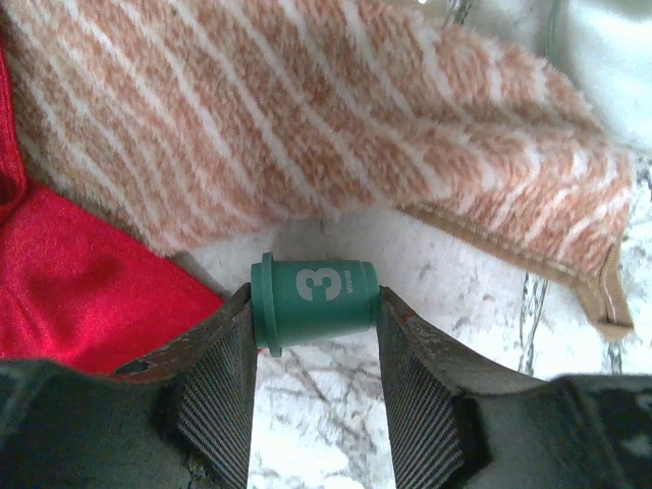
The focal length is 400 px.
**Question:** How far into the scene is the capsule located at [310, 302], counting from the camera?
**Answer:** The camera is 13.5 centimeters from the capsule located at [310, 302].

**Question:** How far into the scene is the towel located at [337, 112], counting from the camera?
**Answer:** The camera is 10.8 centimeters from the towel located at [337, 112].

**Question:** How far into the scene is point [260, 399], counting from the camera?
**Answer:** The camera is 16.0 centimeters from point [260, 399].

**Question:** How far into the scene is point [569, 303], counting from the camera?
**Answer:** The camera is 15.1 centimeters from point [569, 303].

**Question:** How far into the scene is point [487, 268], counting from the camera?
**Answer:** The camera is 15.4 centimeters from point [487, 268].

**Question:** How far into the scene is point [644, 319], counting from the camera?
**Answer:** The camera is 14.9 centimeters from point [644, 319].

